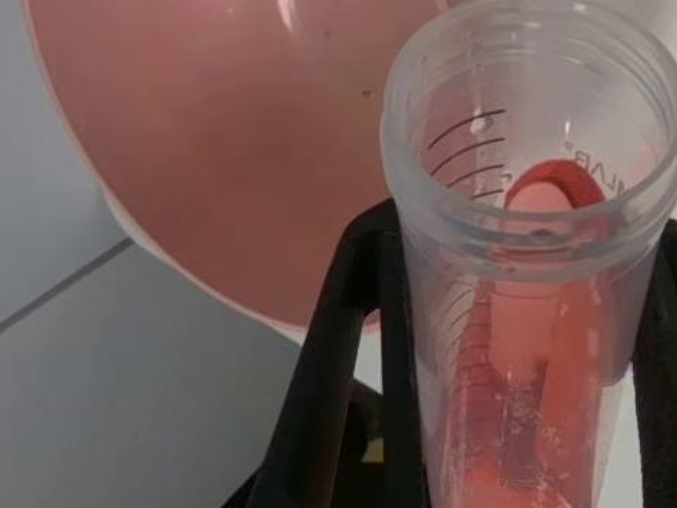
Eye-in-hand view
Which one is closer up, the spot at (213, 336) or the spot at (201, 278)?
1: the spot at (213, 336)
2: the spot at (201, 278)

2

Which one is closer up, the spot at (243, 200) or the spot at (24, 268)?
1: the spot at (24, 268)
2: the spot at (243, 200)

2

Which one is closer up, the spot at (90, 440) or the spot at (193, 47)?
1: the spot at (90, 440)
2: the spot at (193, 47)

2

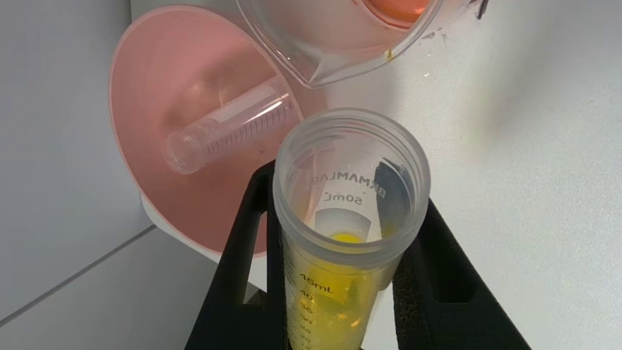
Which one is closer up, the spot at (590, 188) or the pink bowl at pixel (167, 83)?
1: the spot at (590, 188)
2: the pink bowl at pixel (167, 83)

1

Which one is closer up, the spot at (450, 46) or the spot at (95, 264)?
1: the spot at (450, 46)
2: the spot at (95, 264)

1

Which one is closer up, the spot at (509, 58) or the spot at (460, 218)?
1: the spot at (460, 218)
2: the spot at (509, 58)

2

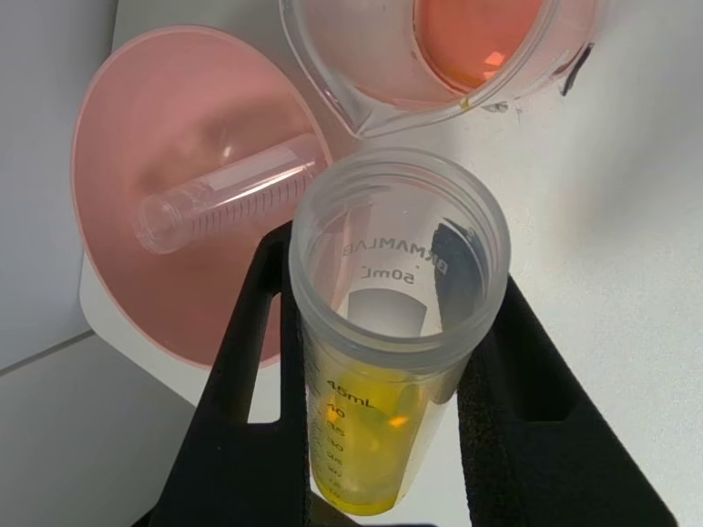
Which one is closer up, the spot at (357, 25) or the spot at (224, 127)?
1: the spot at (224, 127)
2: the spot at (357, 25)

2

